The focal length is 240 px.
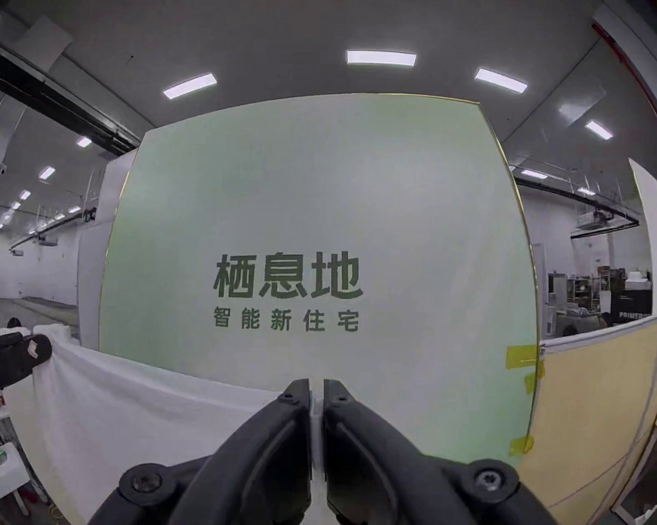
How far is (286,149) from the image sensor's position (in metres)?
0.547

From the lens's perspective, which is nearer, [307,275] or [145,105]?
[307,275]

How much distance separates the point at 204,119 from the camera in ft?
1.979

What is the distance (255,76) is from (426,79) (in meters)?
3.208

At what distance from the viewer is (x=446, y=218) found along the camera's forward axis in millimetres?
481

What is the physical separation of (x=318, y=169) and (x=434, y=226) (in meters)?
0.288

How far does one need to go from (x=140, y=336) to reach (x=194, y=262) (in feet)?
0.795

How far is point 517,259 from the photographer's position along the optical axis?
1.459 ft

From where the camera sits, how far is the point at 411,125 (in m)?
0.550

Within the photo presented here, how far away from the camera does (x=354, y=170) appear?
521 millimetres

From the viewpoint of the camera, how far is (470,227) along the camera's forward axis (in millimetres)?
472

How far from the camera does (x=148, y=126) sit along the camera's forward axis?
4007mm

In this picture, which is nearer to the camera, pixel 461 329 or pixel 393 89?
pixel 461 329

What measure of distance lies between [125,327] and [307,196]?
1.872 feet

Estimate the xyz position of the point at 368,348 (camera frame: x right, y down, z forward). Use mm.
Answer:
(76, 160, 424)

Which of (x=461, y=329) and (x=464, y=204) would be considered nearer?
(x=461, y=329)

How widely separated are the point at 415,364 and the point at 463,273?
0.210 meters

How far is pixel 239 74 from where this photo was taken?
335.5 cm

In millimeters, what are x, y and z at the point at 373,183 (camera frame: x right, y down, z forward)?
(101, -175, 510)

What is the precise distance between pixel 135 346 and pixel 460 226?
82.1 cm

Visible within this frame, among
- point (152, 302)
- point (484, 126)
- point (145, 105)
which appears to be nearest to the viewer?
point (152, 302)

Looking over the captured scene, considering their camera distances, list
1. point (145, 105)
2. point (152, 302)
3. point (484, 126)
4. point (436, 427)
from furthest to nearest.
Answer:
point (145, 105) → point (484, 126) → point (152, 302) → point (436, 427)

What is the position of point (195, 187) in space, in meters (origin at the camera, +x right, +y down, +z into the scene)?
(-0.342, -0.200, 0.537)
